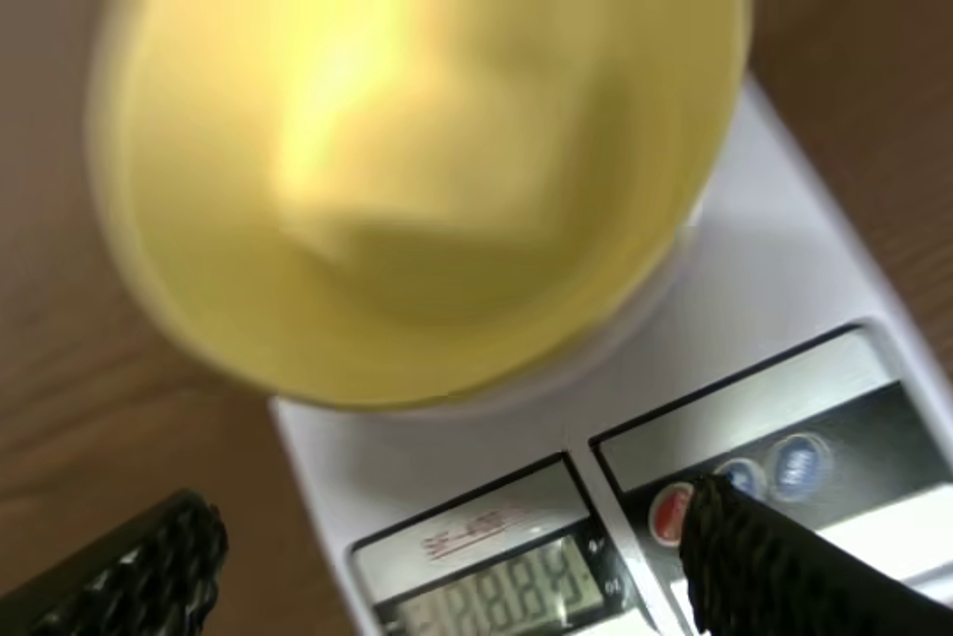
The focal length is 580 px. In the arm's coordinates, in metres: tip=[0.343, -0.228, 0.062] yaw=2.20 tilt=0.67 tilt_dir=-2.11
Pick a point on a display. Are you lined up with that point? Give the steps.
Display: pixel (500, 575)
Spot straight below the gripper: (513, 482)
Offset right in the picture ≈ -0.003 m
Offset up in the picture ≈ -0.023 m
Picture right, in the arm's axes = (cos(yaw), sin(yaw)) = (cos(2.20), sin(2.20)) = (-0.589, 0.808)
Picture up, in the arm's axes = (-sin(yaw), cos(yaw)) = (-0.808, -0.589)
Move = offset right * picture right + offset up * picture up = -0.003 * (-0.589, 0.808) + (-0.023) * (-0.808, -0.589) = (0.020, 0.011) m
Target = tip + move = (0.343, -0.228) + (0.020, 0.011) = (0.363, -0.217) m
Distance to move = sqrt(0.020^2 + 0.011^2) = 0.023 m
Lined up (within 0.02 m)? 0.023 >= 0.02, so no
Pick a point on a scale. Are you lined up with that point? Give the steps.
Scale: pixel (731, 336)
Spot straight below the gripper: (513, 482)
Offset right in the picture ≈ 0.053 m
Offset up in the picture ≈ 0.036 m
Picture right, in the arm's axes = (cos(yaw), sin(yaw)) = (cos(2.20), sin(2.20)) = (-0.589, 0.808)
Picture up, in the arm's axes = (-sin(yaw), cos(yaw)) = (-0.808, -0.589)
Move = offset right * picture right + offset up * picture up = 0.053 * (-0.589, 0.808) + 0.036 * (-0.808, -0.589) = (-0.060, 0.022) m
Target = tip + move = (0.343, -0.228) + (-0.060, 0.022) = (0.283, -0.206) m
Distance to move = sqrt((-0.060)^2 + 0.022^2) = 0.064 m
Lined up (within 0.02 m)? 0.064 >= 0.02, so no
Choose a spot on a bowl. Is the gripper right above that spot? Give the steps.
Bowl: pixel (412, 195)
Spot straight below the gripper: (513, 482)
Offset right in the picture ≈ -0.021 m
Offset up in the picture ≈ 0.071 m
Picture right, in the arm's axes = (cos(yaw), sin(yaw)) = (cos(2.20), sin(2.20)) = (-0.589, 0.808)
Picture up, in the arm's axes = (-sin(yaw), cos(yaw)) = (-0.808, -0.589)
Move = offset right * picture right + offset up * picture up = -0.021 * (-0.589, 0.808) + 0.071 * (-0.808, -0.589) = (-0.045, -0.059) m
Target = tip + move = (0.343, -0.228) + (-0.045, -0.059) = (0.298, -0.287) m
Distance to move = sqrt((-0.045)^2 + (-0.059)^2) = 0.074 m
Lined up (within 0.02 m)? 0.074 >= 0.02, so no
